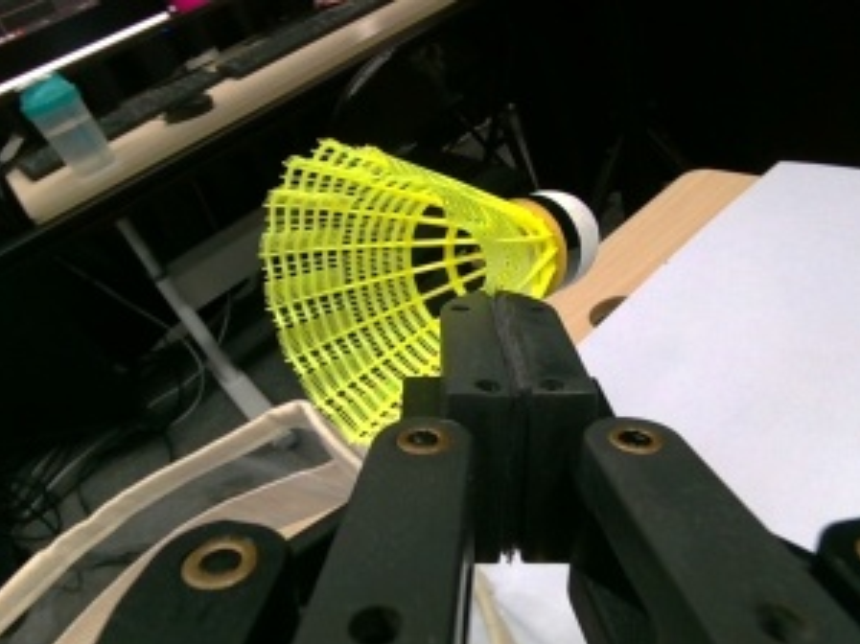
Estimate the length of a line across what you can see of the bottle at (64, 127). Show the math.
Real span ≈ 8.9 cm
Endpoints: (46, 143), (86, 110)
Apparent span = √((86 - 46)² + (143 - 110)²) = 52 px
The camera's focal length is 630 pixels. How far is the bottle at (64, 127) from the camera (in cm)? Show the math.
Depth = focal length × real span / apparent span = 630 × 8.9 / 52 = 107.8 cm
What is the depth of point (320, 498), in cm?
26.3
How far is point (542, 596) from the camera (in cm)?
35.6
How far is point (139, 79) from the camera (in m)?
1.657
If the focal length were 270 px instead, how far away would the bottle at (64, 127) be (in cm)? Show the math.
Depth = focal length × real span / apparent span = 270 × 8.9 / 52 = 46.2 cm
